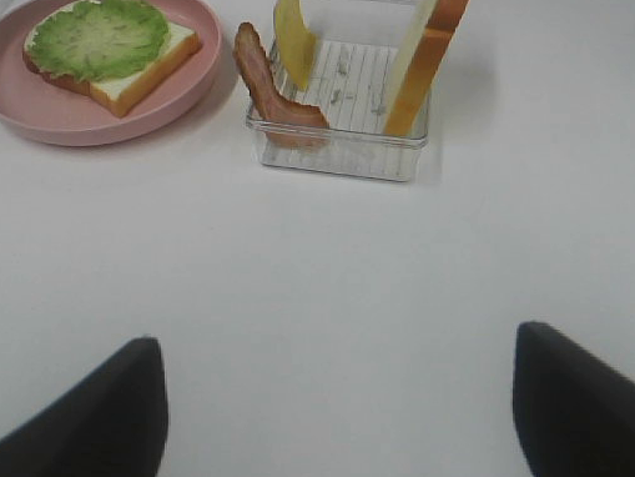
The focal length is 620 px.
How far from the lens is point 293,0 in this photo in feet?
1.716

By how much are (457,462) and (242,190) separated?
0.788 ft

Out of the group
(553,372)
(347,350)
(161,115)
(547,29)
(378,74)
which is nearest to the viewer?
(553,372)

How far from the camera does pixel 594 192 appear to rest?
467 millimetres

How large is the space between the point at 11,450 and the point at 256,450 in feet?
0.937

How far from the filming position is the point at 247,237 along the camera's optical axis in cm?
44.2

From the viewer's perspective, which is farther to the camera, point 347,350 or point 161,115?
point 161,115

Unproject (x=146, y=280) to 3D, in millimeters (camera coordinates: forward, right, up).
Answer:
(421, -114, -28)

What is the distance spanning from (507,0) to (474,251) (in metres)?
0.328

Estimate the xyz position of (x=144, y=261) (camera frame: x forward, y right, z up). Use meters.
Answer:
(0.430, -0.118, -0.016)

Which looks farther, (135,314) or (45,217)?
(45,217)

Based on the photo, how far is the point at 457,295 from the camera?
41.2cm

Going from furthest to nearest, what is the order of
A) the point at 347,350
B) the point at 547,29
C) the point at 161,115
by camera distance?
the point at 547,29, the point at 161,115, the point at 347,350

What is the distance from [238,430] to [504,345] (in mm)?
169

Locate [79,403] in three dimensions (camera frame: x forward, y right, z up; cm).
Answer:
(9.2, -3.4, -2.4)

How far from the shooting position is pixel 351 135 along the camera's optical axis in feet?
1.454

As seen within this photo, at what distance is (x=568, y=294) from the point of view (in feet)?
1.356

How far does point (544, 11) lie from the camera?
0.614 m

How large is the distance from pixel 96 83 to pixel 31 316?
0.202 metres

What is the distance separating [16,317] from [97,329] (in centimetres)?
5.3

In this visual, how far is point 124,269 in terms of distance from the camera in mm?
426

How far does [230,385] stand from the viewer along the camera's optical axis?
37.6 cm

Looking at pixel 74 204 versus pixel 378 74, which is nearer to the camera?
pixel 74 204
